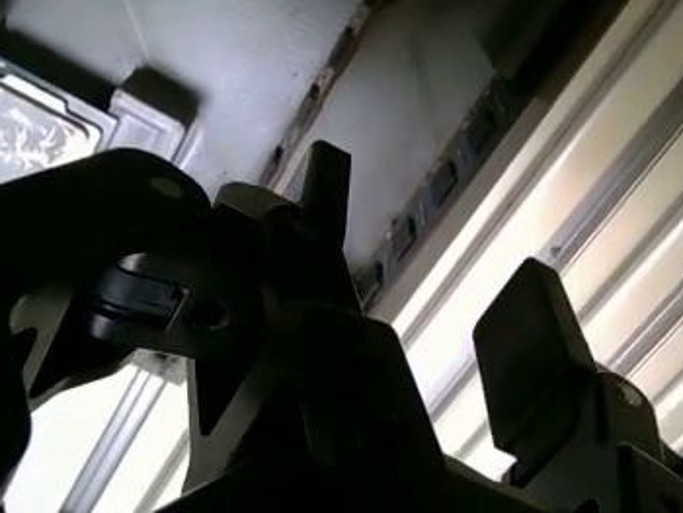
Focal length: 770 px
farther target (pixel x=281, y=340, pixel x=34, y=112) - pixel x=34, y=112
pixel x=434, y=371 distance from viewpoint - 23 cm
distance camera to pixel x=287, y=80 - 19 cm
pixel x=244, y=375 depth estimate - 11 cm
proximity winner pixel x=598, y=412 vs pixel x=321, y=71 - pixel x=598, y=412
